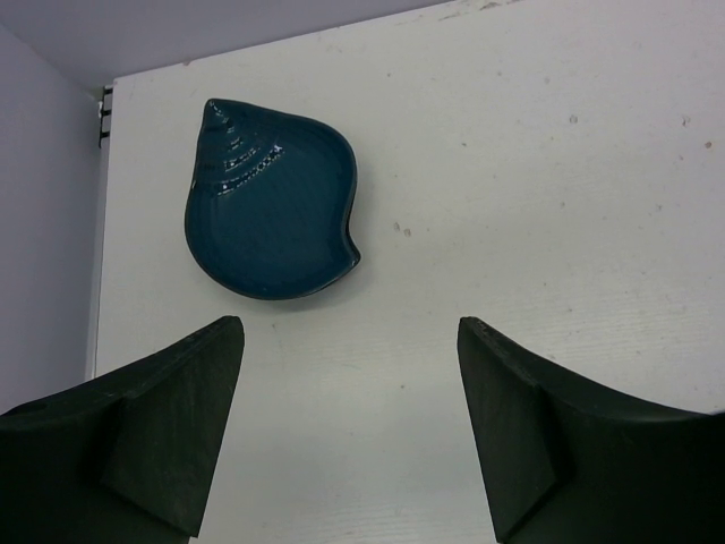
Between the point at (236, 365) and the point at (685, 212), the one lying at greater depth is the point at (685, 212).
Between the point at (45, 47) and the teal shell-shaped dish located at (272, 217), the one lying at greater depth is the point at (45, 47).
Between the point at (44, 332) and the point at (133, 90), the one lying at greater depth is the point at (133, 90).
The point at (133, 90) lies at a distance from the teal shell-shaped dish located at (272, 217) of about 259 millimetres.
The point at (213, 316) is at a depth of 401 millimetres.
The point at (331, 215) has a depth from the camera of 368 millimetres.
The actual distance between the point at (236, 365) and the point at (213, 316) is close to 272 millimetres.
